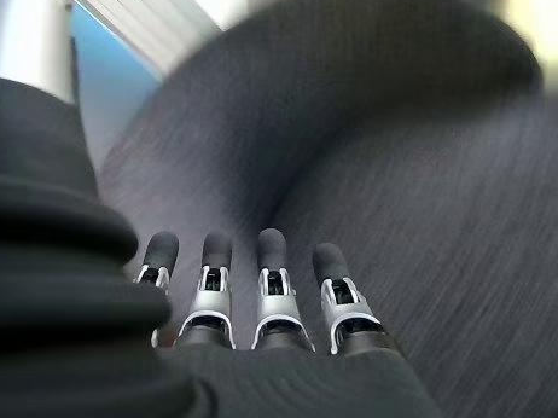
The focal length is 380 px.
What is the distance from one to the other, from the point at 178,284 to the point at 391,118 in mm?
456

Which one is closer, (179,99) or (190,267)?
(190,267)

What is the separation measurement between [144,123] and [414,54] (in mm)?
537

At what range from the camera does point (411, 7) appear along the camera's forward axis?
598 millimetres

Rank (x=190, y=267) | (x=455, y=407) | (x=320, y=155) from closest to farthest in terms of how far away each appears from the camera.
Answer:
(x=455, y=407) → (x=190, y=267) → (x=320, y=155)

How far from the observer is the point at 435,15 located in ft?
1.928

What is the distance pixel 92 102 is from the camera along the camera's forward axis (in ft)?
2.825

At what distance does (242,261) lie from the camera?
599 mm

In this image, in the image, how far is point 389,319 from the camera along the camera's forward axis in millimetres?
477

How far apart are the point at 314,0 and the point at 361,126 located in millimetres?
255

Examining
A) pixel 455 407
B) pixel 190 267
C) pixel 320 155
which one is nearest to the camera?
pixel 455 407

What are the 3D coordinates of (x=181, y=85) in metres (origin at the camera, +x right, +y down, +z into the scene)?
(-0.218, -0.282, 0.798)

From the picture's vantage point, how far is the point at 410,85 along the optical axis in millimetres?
702

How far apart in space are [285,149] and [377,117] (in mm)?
220

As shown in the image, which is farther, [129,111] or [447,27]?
[129,111]

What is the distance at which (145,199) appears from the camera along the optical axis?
652 mm

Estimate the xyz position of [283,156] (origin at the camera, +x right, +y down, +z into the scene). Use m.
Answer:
(0.010, -0.124, 0.854)

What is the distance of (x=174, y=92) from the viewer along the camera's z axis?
0.794 m

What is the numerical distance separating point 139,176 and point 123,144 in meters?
0.102

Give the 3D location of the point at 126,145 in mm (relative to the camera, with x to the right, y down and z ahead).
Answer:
(-314, -132, 731)

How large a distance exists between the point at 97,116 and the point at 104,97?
2.08 inches

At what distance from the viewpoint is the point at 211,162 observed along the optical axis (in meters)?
0.787
